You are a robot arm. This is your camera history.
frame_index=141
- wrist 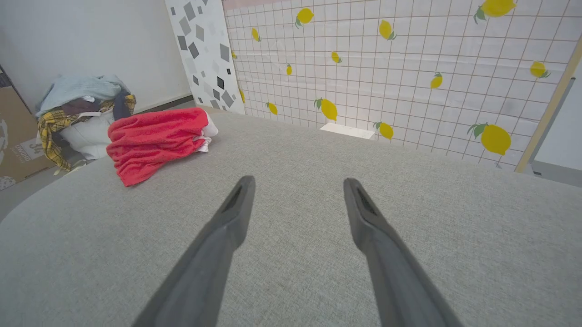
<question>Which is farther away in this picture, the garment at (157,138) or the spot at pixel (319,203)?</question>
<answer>the garment at (157,138)</answer>
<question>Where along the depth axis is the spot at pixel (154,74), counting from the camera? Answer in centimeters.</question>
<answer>about 175.5 cm</answer>
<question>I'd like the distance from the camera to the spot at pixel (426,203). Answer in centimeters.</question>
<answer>about 25.4 cm</answer>
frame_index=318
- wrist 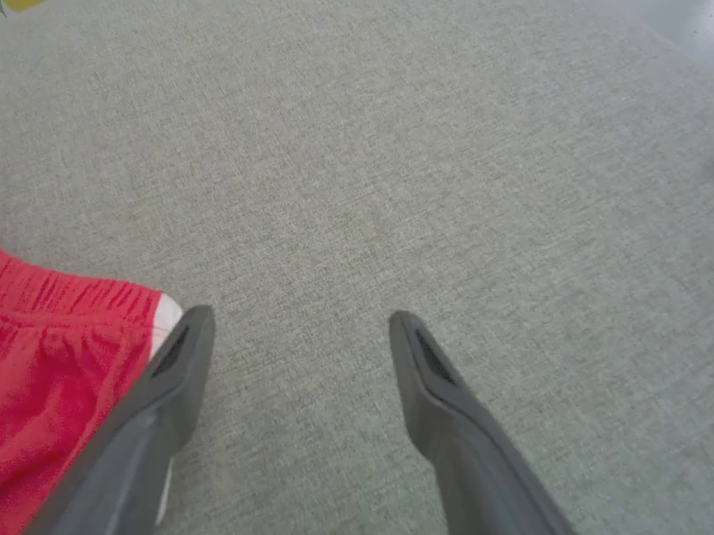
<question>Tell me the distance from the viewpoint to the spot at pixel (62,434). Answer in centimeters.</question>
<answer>about 12.3 cm</answer>
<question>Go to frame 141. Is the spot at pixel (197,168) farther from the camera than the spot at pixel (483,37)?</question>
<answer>no</answer>
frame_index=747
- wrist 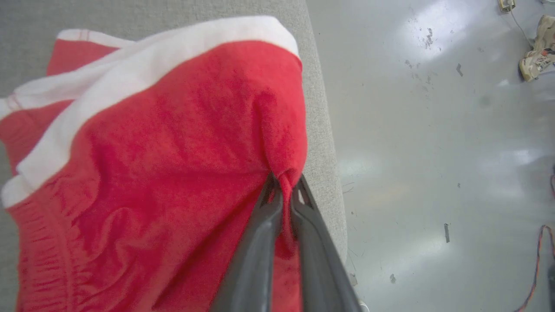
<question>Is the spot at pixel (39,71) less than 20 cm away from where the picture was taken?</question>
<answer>yes</answer>
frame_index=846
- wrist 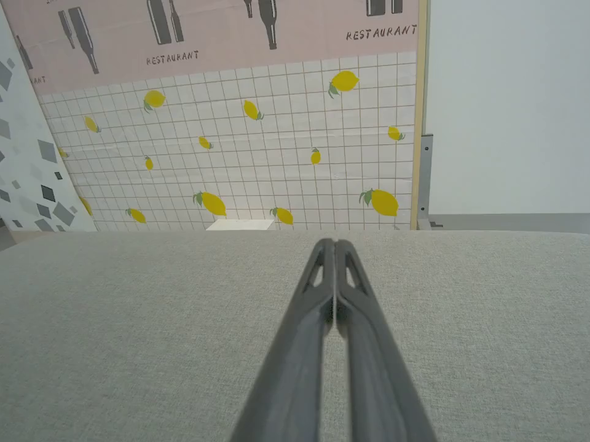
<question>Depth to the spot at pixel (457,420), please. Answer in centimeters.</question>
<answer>about 18.9 cm</answer>
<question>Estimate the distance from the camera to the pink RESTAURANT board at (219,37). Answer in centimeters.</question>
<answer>about 83.3 cm</answer>
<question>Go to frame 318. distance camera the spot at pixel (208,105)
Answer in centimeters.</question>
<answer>about 18.9 cm</answer>
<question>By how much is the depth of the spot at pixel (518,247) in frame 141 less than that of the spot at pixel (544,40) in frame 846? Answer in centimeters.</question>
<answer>55.9 cm</answer>
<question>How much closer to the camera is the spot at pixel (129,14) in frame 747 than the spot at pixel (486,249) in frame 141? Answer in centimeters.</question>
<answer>6.5 cm</answer>
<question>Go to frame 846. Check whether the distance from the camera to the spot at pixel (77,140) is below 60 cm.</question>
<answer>no</answer>
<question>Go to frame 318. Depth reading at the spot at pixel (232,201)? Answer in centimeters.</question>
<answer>about 16.1 cm</answer>
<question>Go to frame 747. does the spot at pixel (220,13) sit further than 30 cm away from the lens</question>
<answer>no</answer>
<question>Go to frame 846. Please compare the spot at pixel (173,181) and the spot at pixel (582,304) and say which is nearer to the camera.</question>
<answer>the spot at pixel (582,304)</answer>
